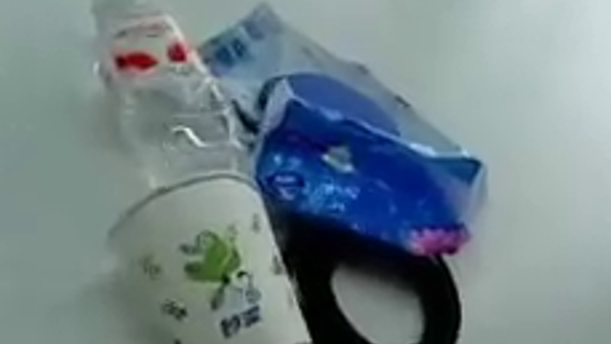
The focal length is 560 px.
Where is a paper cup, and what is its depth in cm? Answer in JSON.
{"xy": [193, 246], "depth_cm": 22.1}
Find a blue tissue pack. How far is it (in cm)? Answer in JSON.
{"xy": [348, 158], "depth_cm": 32.7}
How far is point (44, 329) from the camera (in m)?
0.237
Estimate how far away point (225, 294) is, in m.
0.214
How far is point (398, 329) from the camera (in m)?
0.293
